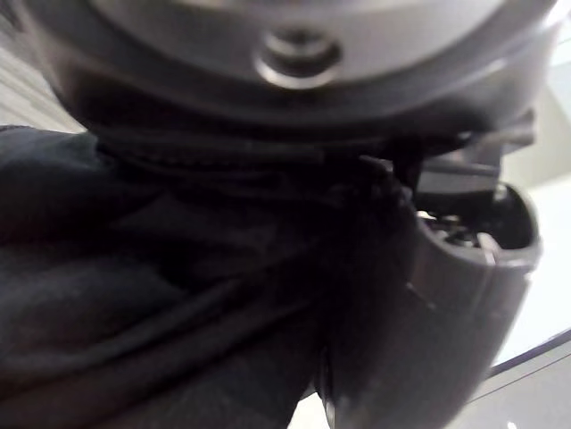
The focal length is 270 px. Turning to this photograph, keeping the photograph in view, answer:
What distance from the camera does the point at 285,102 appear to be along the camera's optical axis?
4.9cm

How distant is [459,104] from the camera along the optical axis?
48 mm

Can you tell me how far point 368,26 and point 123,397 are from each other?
0.09 m

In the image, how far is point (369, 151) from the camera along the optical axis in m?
0.06

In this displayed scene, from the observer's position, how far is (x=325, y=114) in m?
0.05

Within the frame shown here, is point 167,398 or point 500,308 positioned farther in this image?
point 167,398

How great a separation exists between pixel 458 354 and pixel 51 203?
0.10 meters

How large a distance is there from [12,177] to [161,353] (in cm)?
6.6

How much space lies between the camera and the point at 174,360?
0.07 meters

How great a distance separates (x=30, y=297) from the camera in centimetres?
6.0

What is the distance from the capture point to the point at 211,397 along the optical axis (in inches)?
2.74

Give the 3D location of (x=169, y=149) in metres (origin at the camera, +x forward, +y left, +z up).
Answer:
(0.061, 0.029, 0.018)

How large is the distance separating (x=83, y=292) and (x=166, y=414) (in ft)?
0.12

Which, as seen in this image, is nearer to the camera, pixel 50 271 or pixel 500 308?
pixel 500 308

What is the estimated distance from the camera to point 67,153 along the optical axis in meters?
0.08

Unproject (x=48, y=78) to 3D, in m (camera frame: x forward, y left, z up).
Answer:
(0.049, 0.047, 0.029)
